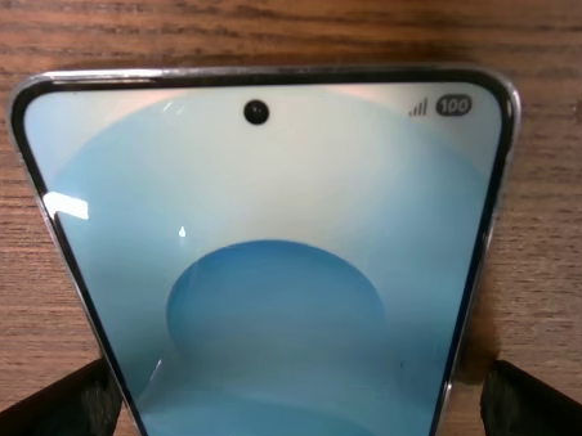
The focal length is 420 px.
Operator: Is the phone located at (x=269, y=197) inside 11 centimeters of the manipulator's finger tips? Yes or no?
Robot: Yes
